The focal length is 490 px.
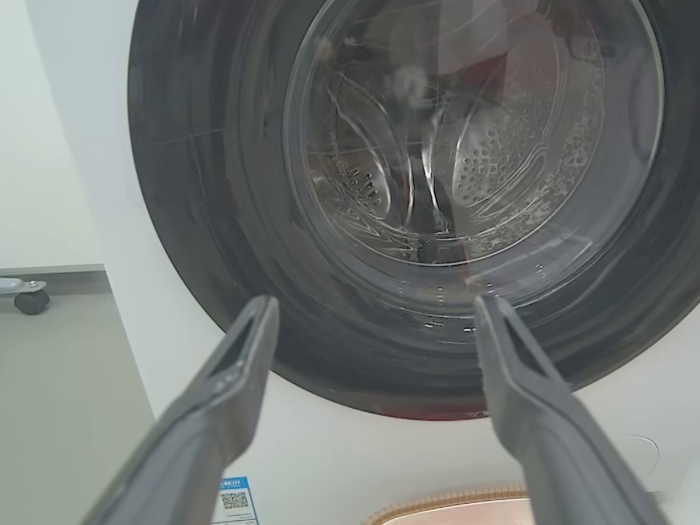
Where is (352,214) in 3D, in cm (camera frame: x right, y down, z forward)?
(0.2, -4.2, 43.2)

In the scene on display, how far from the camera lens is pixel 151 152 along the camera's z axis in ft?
1.167

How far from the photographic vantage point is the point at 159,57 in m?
0.328

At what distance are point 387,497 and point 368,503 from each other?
25 mm

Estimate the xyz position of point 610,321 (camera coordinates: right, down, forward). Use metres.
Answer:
(0.243, 0.055, 0.440)

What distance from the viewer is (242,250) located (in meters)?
0.394

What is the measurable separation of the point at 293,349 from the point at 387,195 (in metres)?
0.160

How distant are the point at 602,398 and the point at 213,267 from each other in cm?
41.9

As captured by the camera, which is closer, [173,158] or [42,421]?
[173,158]

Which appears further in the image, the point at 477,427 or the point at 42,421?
the point at 42,421

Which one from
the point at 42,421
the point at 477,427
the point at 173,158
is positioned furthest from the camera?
the point at 42,421

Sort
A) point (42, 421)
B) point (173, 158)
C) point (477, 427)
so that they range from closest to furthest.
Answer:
point (173, 158) → point (477, 427) → point (42, 421)

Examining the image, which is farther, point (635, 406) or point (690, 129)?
point (635, 406)

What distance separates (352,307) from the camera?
0.432 meters

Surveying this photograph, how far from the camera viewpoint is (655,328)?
1.447 feet

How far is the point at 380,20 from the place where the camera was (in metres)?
0.361

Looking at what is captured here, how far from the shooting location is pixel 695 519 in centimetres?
58.9

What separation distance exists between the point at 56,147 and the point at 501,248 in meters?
1.011

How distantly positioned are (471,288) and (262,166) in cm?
21.6

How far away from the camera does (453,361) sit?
1.452ft

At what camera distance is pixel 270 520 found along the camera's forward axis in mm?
569

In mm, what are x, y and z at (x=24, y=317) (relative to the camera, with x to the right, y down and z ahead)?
(-789, 135, 1190)

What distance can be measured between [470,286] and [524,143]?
0.137 metres
